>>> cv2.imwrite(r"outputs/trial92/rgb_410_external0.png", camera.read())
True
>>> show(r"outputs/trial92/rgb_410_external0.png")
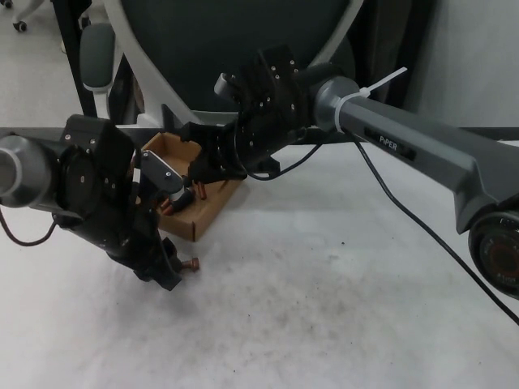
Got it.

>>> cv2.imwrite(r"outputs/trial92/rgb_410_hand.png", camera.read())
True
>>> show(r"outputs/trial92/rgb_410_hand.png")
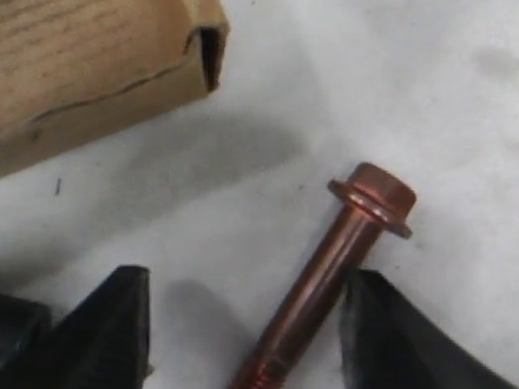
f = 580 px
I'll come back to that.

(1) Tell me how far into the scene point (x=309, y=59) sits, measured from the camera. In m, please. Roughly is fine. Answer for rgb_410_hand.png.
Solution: 0.14 m.
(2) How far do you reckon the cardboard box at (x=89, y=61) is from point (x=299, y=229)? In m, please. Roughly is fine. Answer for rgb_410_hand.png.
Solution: 0.06 m.
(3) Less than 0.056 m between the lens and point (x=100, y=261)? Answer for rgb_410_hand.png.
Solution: Nope.
